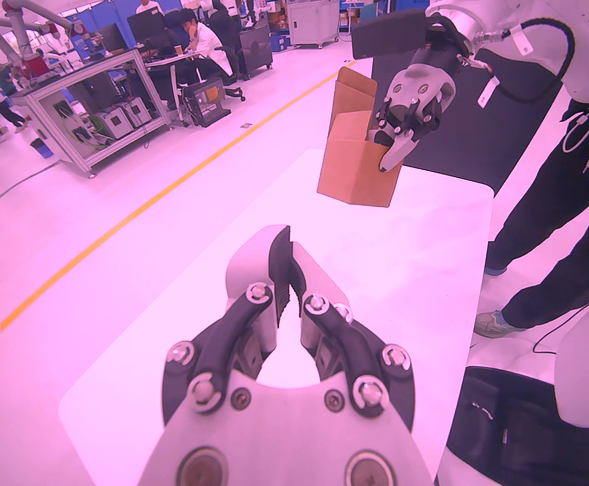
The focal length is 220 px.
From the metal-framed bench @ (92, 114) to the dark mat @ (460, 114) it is 340.4 centimeters.
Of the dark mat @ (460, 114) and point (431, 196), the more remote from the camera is the dark mat @ (460, 114).
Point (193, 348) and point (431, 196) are 69.0 centimeters apart.
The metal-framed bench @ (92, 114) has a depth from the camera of 232.0 centimeters.
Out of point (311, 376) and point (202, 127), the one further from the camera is point (202, 127).
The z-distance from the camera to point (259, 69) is 429.6 centimeters.
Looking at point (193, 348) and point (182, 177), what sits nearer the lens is point (193, 348).
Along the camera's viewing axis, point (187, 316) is 46.9 centimeters out.
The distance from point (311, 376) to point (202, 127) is 315.8 centimeters.
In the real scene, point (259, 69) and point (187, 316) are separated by 532.3 centimeters, point to point.
